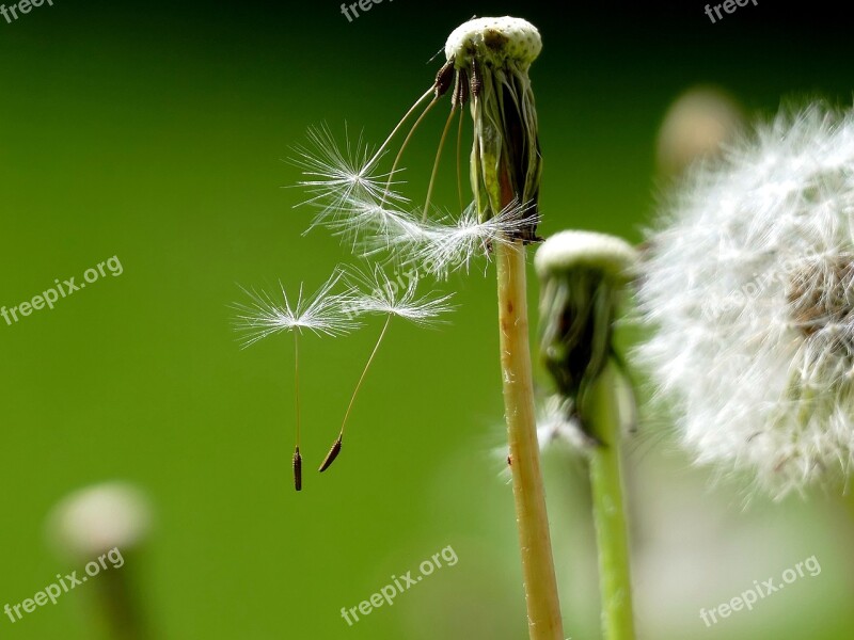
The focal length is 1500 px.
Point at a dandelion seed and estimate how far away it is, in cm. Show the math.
Location: (296, 321)
Edge pixels: (294, 485), (300, 285)
Span in pixels = √((300 − 294)² + (485 − 285)²) = 200 px
Real span ≈ 1.6 cm
Distance from the camera = focal length × real span / span in pixels = 1500 × 1.6 / 200 = 12.0 cm
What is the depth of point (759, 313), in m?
0.14
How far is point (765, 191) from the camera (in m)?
0.15
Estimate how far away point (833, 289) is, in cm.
13.3
